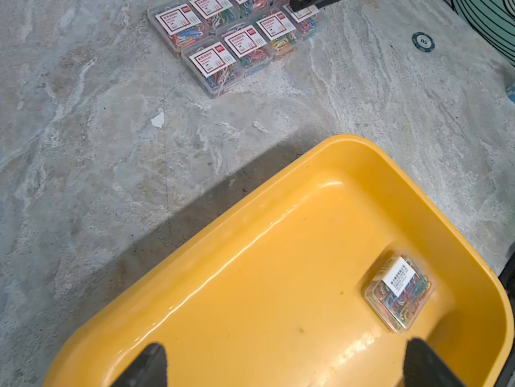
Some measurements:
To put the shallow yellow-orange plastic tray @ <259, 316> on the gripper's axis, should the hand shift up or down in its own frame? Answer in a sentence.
In the gripper frame, the vertical direction toward the shallow yellow-orange plastic tray @ <259, 316> is down.

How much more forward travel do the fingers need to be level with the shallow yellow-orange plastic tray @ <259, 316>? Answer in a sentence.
The remaining forward travel before the fingers are even with the shallow yellow-orange plastic tray @ <259, 316> is 162 mm.

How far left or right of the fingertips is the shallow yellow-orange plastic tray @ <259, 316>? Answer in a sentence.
Taken left-right from the claw, the shallow yellow-orange plastic tray @ <259, 316> is located 24 mm to the left.

